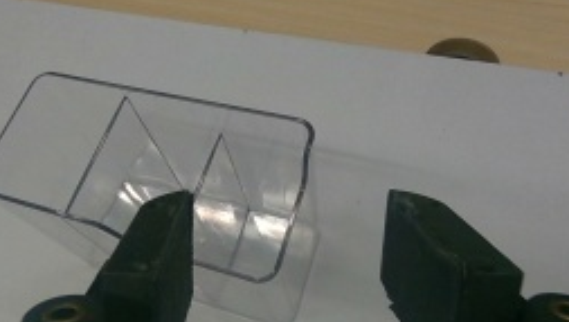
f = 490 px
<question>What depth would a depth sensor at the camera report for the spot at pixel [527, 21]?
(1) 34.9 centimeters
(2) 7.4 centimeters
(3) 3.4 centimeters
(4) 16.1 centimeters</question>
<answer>(1) 34.9 centimeters</answer>
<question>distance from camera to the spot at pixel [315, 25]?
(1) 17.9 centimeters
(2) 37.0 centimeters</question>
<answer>(2) 37.0 centimeters</answer>
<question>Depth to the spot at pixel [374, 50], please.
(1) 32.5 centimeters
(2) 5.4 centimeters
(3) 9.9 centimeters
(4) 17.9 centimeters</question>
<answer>(1) 32.5 centimeters</answer>
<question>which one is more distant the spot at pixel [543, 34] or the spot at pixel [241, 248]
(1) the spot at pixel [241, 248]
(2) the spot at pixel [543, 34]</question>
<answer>(2) the spot at pixel [543, 34]</answer>
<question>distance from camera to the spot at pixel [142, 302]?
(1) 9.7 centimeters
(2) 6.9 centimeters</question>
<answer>(2) 6.9 centimeters</answer>
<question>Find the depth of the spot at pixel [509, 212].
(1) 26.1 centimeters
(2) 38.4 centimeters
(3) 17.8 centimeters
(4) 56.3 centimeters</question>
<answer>(1) 26.1 centimeters</answer>
